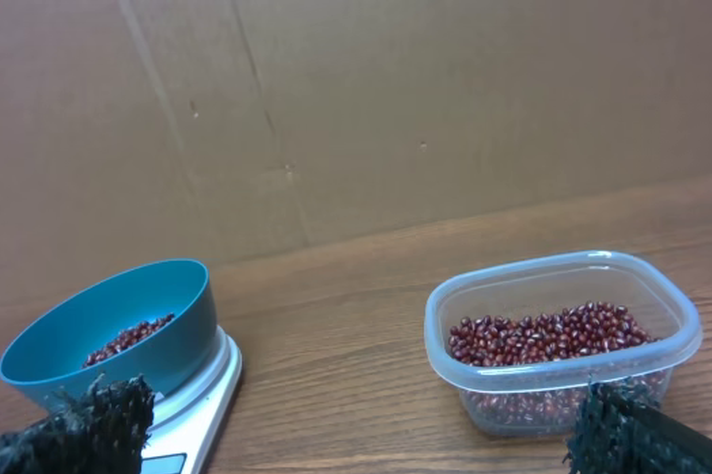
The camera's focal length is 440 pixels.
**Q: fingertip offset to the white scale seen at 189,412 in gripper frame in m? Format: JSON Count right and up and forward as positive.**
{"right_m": -0.145, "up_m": -0.200, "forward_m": 0.191}

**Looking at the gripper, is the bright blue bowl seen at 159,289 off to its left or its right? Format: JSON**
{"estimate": "left"}

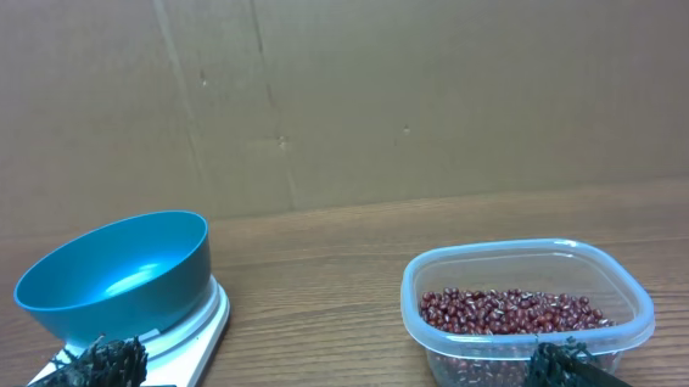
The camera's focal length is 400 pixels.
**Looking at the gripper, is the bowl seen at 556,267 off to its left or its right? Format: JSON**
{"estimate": "right"}

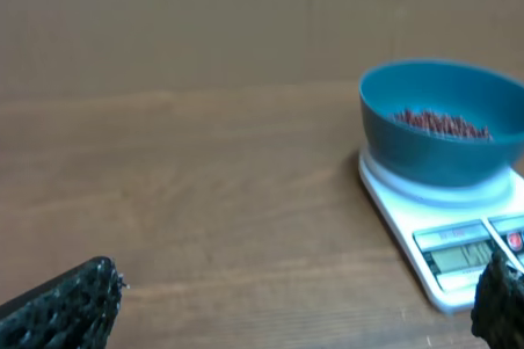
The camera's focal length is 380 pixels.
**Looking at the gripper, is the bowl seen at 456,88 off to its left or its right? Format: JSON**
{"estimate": "right"}

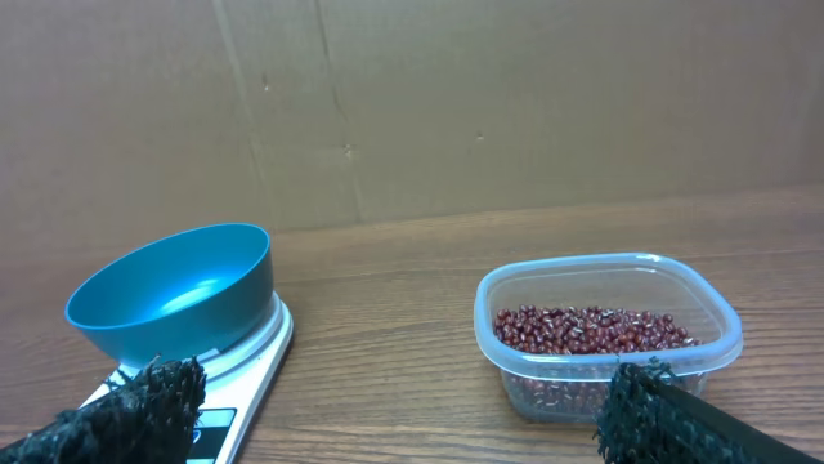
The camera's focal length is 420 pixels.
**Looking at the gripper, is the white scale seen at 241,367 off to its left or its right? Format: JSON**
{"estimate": "left"}

